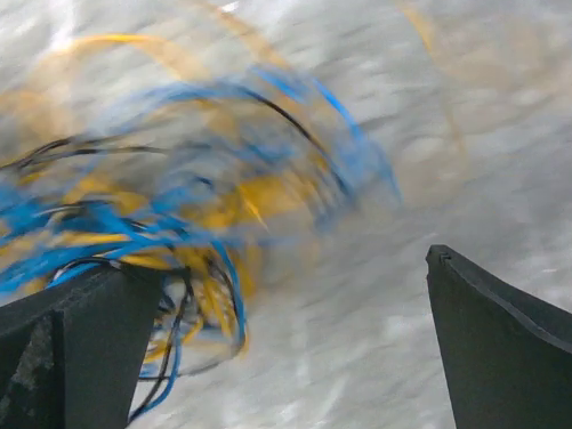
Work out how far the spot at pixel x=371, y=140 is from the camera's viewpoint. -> 160 millimetres
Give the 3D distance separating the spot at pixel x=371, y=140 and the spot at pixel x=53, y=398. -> 113 millimetres
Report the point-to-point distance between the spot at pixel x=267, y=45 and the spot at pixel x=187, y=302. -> 90 millimetres
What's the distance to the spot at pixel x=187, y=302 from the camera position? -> 174 millimetres
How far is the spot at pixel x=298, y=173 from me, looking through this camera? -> 163 millimetres
